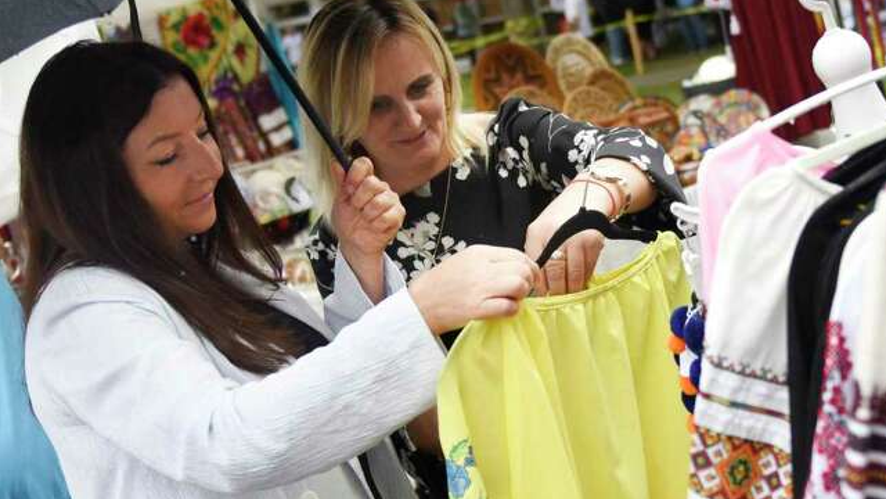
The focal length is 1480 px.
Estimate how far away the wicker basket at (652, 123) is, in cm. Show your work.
Endpoints: (624, 106), (678, 132)
Actual span ≈ 26.4 cm
Span in the image = sqrt((678 - 624)^2 + (132 - 106)^2) = 60 px
Distance from the camera = focal length * actual span / span in the image = 1480 * 26.4 / 60 = 651.2 cm
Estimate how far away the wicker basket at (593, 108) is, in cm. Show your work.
Endpoints: (566, 96), (620, 116)
Actual span ≈ 25.7 cm
Span in the image = sqrt((620 - 566)^2 + (116 - 96)^2) = 58 px
Distance from the camera = focal length * actual span / span in the image = 1480 * 25.7 / 58 = 655.8 cm
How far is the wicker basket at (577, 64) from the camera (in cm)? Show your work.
Endpoints: (566, 32), (589, 84)
Actual span ≈ 27.2 cm
Span in the image = sqrt((589 - 566)^2 + (84 - 32)^2) = 57 px
Distance from the camera = focal length * actual span / span in the image = 1480 * 27.2 / 57 = 706.2 cm
